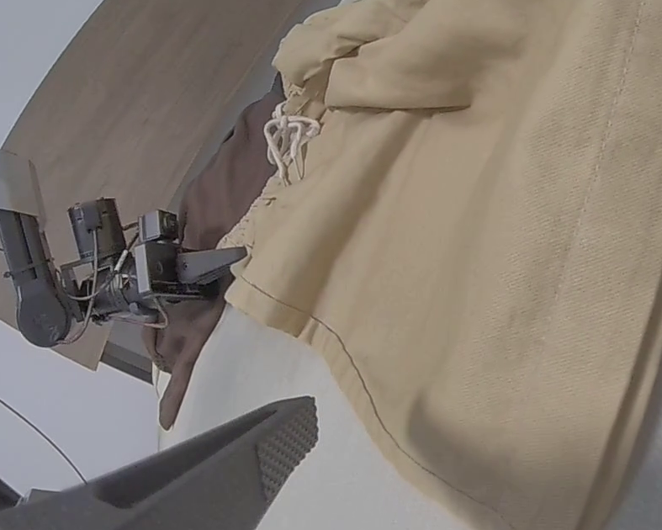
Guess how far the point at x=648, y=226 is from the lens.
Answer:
73 millimetres.
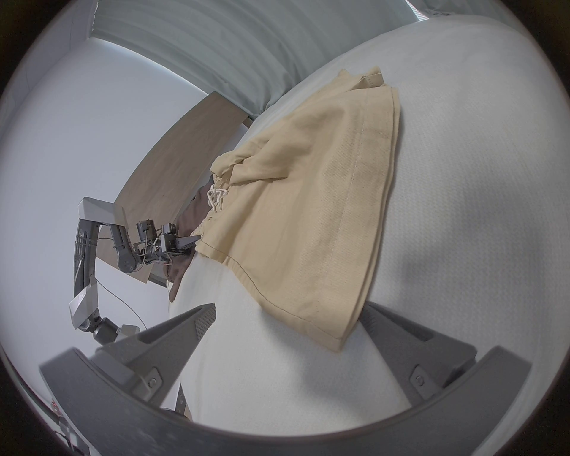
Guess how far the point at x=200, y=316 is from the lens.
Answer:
74 millimetres.
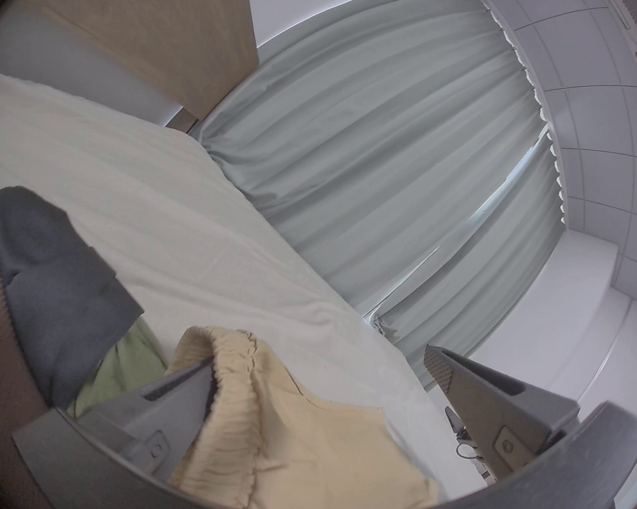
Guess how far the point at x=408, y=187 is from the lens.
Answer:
1015 millimetres.
